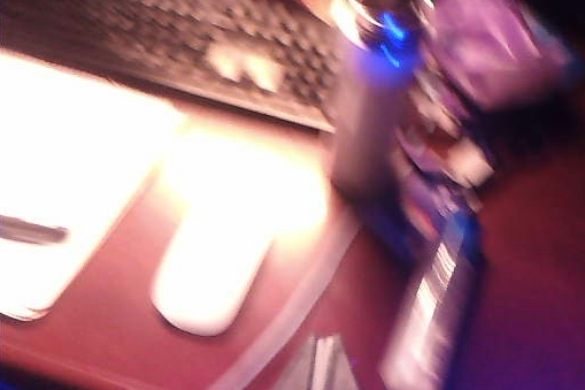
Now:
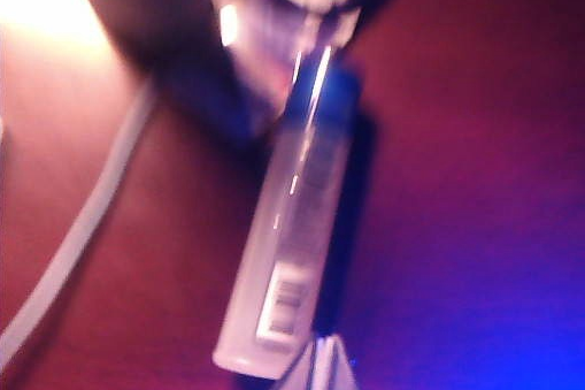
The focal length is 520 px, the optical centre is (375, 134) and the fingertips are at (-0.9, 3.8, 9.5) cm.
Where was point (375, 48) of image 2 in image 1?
[495, 217]
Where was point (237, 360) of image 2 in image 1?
[409, 383]
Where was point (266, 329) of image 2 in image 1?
[428, 368]
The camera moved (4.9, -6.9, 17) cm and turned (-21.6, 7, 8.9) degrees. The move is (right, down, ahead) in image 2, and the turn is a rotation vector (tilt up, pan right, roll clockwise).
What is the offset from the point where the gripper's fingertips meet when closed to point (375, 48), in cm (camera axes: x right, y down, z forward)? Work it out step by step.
Same point in image 1: (495, 217)
Lens distortion: small
Without the rotation = (495, 217) rotated by (21.6, -7, -8.9) degrees = (427, 5)
Parallax in x = 427 - 375 = 52 px
Pixels from centre = 427 - 375 = 52 px
Depth = (focal length * move right - pixels from centre * move ahead) / parallax = (520 * 4.9 - 52 * 17) / 52 = (2548 - 884) / 52 = 1664 / 52 = 32.0 cm
Right of the camera = (x - centre x) * depth / focal length = (375 - 375) * 32.0 / 520 = 0.0 cm
Down from the camera = (y - centre y) * depth / focal length = (48 - 134) * 32.0 / 520 = -5.3 cm
From the fingertips = (right, down, depth) - fingertips = (0.0, -5.3, 32.0) - (-0.9, 3.8, 9.5) = (0.9, -9.1, 22.5) cm
Is that point where the fingertips would close? no
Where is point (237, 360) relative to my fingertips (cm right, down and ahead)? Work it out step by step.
Same point in image 1: (409, 383)
Lens distortion: small
Without the rotation = (409, 383) rotated by (21.6, -7, -8.9) degrees = (365, 168)
Parallax in y = 168 - 360 = -192 px
Pixels from centre = 168 - 134 = 34 px
Depth = (focal length * move down - pixels from centre * move ahead) / parallax = (520 * (-6.9) - 34 * 17) / (-192) = (-3588 - 578) / (-192) = -4166 / (-192) = 21.7 cm
Right of the camera = (x - centre x) * depth / focal length = (237 - 375) * 21.7 / 520 = -5.8 cm
Down from the camera = (y - centre y) * depth / focal length = (360 - 134) * 21.7 / 520 = 9.4 cm
From the fingertips = (right, down, depth) - fingertips = (-5.8, 9.4, 21.7) - (-0.9, 3.8, 9.5) = (-4.9, 5.6, 12.2) cm
Is that point where the fingertips would close? no
